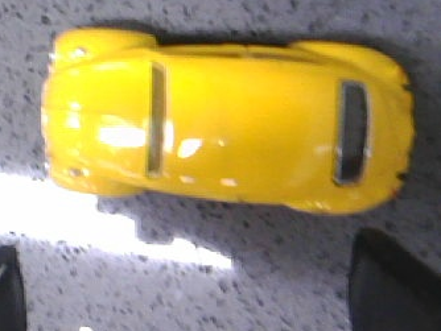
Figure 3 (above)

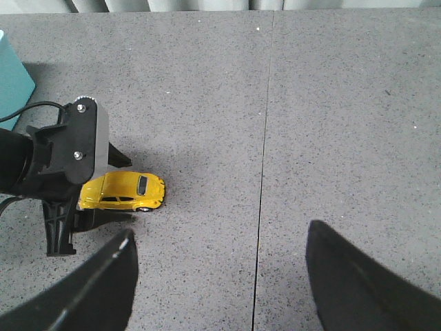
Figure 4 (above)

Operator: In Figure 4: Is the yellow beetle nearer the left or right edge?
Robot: left
